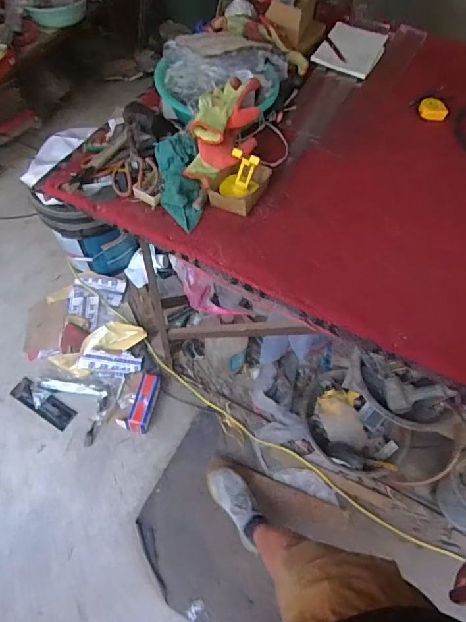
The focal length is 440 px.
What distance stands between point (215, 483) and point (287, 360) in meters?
0.543

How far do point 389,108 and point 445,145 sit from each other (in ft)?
0.673

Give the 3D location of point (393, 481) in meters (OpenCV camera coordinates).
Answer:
(0.563, 0.598, 1.533)

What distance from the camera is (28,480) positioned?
4.859 feet

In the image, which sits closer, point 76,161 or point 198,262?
point 198,262

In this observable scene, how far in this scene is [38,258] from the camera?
1.973 meters

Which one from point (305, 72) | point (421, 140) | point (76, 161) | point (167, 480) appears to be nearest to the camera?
point (76, 161)

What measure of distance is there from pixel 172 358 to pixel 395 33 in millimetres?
1402

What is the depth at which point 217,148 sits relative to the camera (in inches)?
40.02

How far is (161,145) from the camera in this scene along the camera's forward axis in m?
1.041

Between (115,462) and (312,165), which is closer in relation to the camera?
(312,165)

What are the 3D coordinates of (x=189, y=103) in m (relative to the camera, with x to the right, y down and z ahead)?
(-0.113, -0.537, 1.133)

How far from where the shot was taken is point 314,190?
3.675 feet

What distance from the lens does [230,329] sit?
125.1 centimetres

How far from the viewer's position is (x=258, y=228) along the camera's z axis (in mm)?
1018

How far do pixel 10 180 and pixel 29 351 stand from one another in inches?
40.86

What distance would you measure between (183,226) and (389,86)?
2.760ft

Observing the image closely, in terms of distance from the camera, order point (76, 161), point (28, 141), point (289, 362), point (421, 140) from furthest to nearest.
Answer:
point (28, 141) > point (289, 362) > point (421, 140) > point (76, 161)

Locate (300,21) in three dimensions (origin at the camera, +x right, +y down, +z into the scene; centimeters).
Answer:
(21.1, -90.4, 136.8)

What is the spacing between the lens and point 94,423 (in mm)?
1574

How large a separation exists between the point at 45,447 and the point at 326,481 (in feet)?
3.242

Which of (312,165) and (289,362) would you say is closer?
(312,165)

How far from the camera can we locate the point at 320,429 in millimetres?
1479
